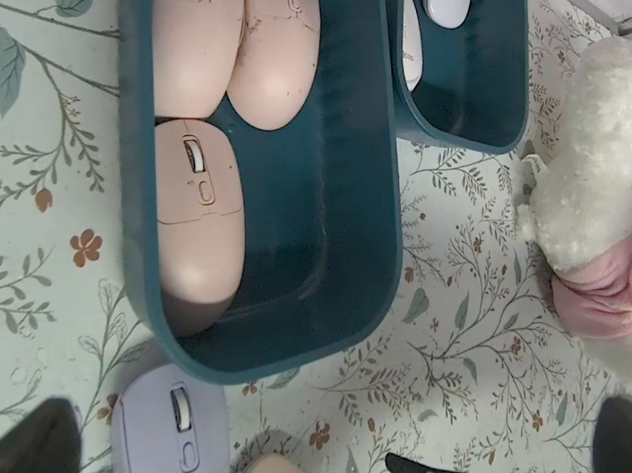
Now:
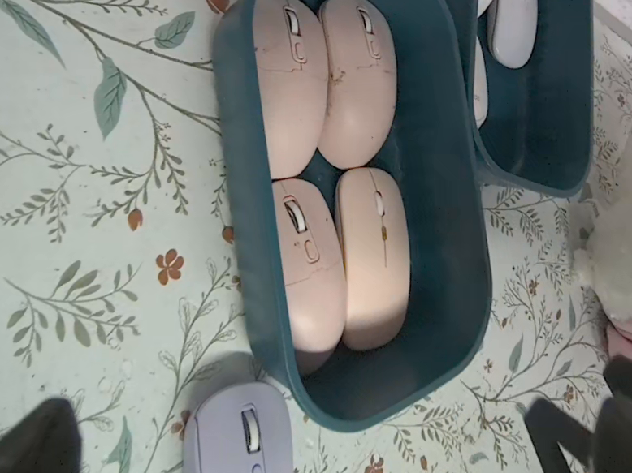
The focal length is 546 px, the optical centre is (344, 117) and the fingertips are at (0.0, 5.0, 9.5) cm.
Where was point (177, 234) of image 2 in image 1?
[92, 213]
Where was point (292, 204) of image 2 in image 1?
[192, 144]
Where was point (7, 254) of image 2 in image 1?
out of view
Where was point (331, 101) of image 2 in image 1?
[244, 47]
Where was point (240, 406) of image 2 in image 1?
[169, 385]
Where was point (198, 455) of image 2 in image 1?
[125, 439]
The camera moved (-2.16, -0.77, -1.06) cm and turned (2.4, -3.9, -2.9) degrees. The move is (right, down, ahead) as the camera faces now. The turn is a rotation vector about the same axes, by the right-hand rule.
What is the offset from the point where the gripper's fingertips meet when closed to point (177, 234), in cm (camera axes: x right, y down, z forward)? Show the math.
In image 1: (92, 213)
Lens distortion: small
Without the rotation = (92, 213) rotated by (-2.4, 3.9, 2.9) degrees = (129, 222)
Parallax in x = 129 - 177 = -48 px
Pixels from centre = 129 - 344 = -215 px
Depth = (focal length · move right - pixels from centre · move ahead) / parallax = (546 · (-2.16) - (-215) · (-1.06)) / (-48) = (-1179.36 - 227.9) / (-48) = -1407.26 / (-48) = 29.3 cm
Right of the camera ≈ -9.0 cm
Down from the camera ≈ 5.9 cm
From the fingertips = (right, down, depth) - fingertips = (-9.0, 5.9, 29.3) - (0.0, 5.0, 9.5) = (-9.0, 0.9, 19.8) cm
Would the fingertips close on that exact spot? no
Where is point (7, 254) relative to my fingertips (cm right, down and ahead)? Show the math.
In image 1: out of view, so can't triangulate
Depth ≈ 25.2 cm
Right of the camera ≈ -15.5 cm
Down from the camera ≈ 5.9 cm
From the fingertips = (right, down, depth) - fingertips = (-15.5, 5.9, 25.2) - (0.0, 5.0, 9.5) = (-15.5, 0.9, 15.7) cm
Would the fingertips close on that exact spot? no
